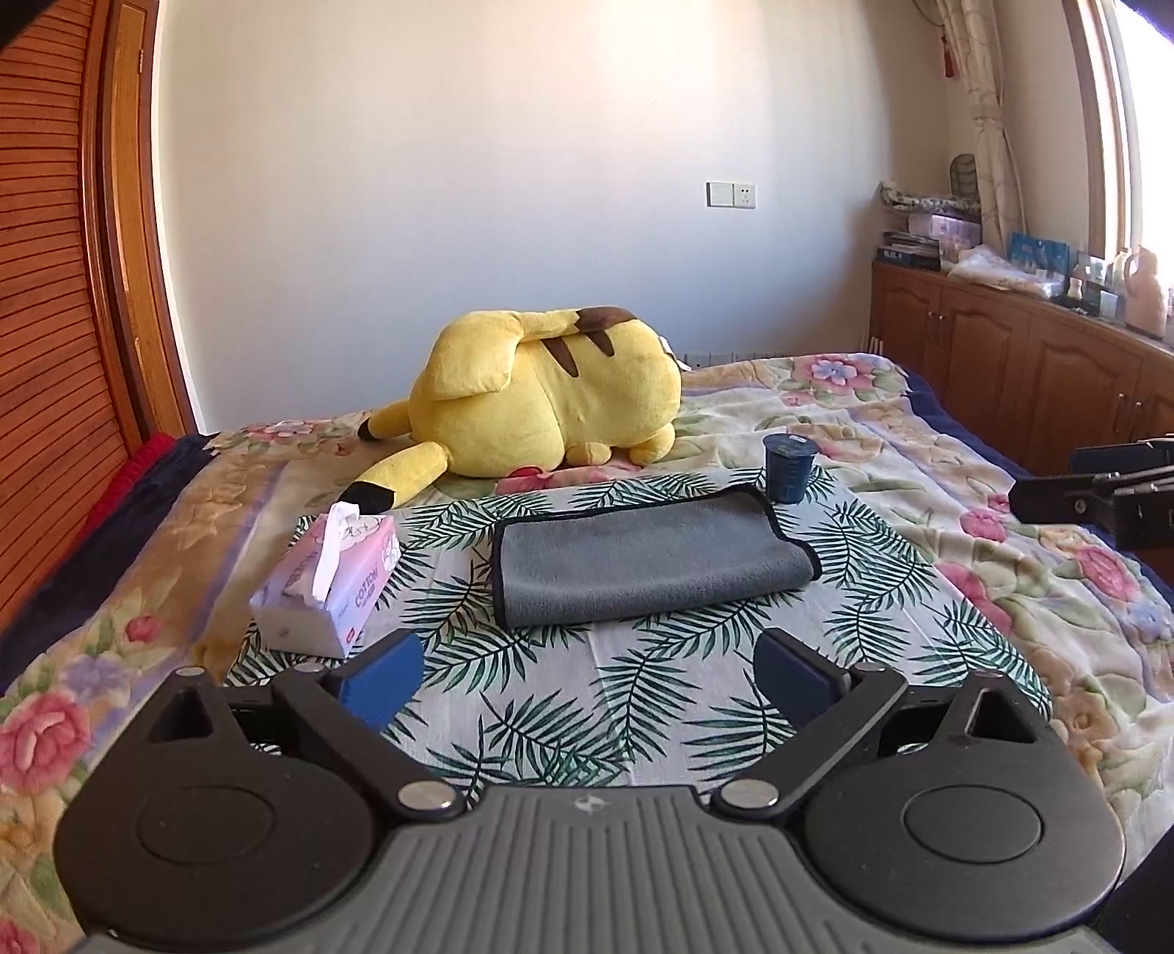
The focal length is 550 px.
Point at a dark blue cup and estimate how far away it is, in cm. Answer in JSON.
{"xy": [786, 467], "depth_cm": 59.9}
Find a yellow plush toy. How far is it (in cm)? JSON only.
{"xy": [543, 400], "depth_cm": 72.8}
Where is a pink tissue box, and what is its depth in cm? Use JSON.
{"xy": [330, 580], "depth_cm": 41.1}
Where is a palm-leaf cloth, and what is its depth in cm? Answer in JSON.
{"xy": [646, 697], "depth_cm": 38.1}
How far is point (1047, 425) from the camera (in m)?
1.058
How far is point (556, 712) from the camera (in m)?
0.372
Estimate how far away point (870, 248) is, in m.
1.670
